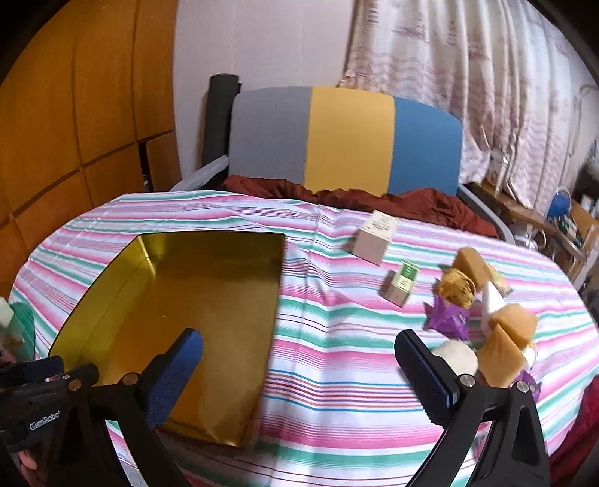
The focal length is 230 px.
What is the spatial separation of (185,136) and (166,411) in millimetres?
1587

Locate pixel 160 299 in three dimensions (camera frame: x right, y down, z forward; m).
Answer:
(-0.201, 0.055, 0.291)

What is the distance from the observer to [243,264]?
356mm

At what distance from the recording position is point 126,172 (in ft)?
2.776

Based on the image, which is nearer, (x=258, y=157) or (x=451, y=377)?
(x=451, y=377)

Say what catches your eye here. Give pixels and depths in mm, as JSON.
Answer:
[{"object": "yellow fuzzy toy", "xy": [457, 290], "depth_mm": 271}, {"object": "empty gold tin tray", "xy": [112, 277], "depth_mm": 275}, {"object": "small green-labelled box", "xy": [401, 282], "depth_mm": 289}, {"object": "white roll", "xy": [457, 356], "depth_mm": 182}, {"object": "white box", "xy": [375, 242], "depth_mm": 346}]

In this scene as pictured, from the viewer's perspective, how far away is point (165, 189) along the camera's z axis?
47.23 inches

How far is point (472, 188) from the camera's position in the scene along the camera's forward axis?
95.5 centimetres

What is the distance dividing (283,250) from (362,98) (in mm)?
907

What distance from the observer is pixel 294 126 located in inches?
35.19

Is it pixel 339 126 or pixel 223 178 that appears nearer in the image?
pixel 339 126

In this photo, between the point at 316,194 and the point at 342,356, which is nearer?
the point at 342,356

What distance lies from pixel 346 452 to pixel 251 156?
1092mm

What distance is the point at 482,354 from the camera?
0.193m

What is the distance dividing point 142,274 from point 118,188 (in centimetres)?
85.3

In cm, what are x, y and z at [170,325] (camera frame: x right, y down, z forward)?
(-16.5, 8.3, 25.9)

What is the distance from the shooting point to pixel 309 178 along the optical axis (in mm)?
985

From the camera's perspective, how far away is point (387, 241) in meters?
0.334
